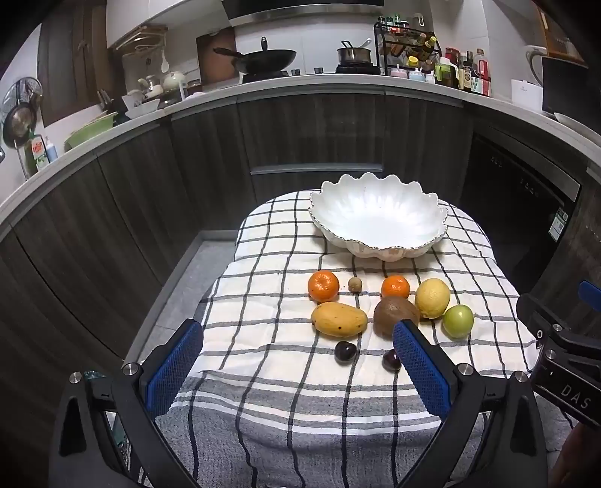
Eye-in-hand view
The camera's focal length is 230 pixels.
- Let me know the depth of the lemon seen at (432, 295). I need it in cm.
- Approx. 27.7 cm.
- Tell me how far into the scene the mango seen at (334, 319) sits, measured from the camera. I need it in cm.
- Approx. 28.5 cm.
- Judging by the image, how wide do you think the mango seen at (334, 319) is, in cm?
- Approx. 4.5 cm.
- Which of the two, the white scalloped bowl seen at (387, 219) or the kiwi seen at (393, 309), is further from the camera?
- The white scalloped bowl.
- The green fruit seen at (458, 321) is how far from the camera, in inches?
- Approx. 9.7 in.
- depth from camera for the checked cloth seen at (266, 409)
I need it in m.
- Approx. 0.227 m.
